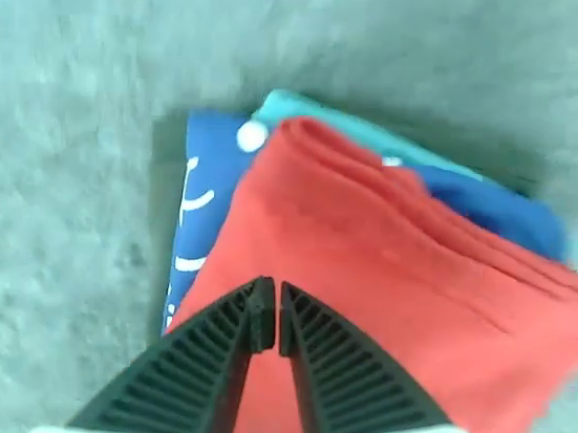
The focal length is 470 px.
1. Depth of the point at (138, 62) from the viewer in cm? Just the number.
19.4
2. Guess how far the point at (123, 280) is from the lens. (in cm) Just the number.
21.6
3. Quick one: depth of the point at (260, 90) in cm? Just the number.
20.1
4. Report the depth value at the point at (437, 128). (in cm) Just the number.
21.0
